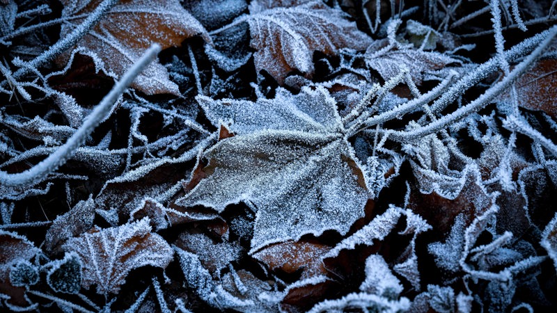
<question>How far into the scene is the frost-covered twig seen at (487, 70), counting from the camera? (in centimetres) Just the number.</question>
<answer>26</answer>
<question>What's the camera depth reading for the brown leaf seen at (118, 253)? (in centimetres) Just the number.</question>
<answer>23</answer>
